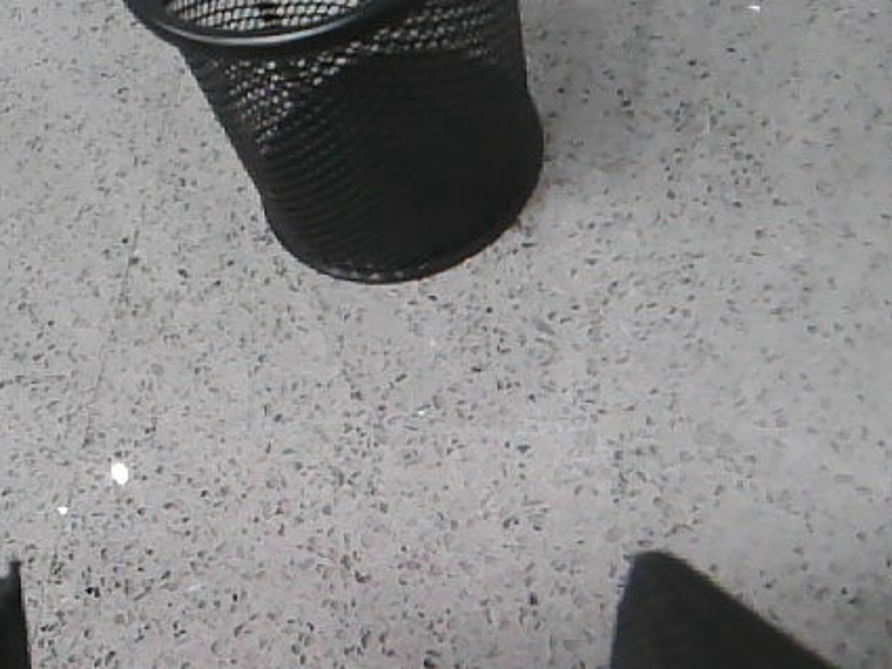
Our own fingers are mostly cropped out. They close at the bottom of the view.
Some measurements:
Prompt: Tell me whether the jaws would still fall short of the bucket at (351, 72) once pushed 170 mm along their axis.
Response: no

Prompt: For the gripper to line up with the bucket at (351, 72), what vertical move in the end effector's frame is needed (mm)?
Response: I'd say 53 mm up.

